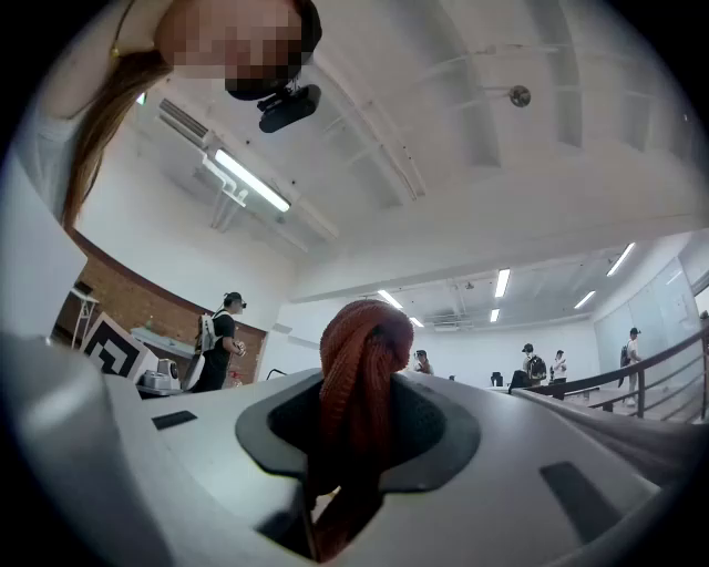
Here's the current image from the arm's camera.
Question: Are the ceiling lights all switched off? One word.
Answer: No

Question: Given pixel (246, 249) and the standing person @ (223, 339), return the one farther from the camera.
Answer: pixel (246, 249)

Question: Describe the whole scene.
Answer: A wide fisheye view shows a large white room with long ceiling lights and several people, some wearing caps and backpacks. In the foreground, a reddish-brown knitted item is held between dark gripper jaws. A person with long hair leans in at the upper left, and a railing runs along the right side.

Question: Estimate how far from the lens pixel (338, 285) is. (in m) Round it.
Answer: 2.6m

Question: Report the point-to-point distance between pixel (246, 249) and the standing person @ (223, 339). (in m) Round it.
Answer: 2.4m

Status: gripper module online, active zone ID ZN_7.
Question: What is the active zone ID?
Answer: ZN_7

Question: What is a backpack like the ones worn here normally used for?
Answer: It is used for carrying belongings on a person's back.

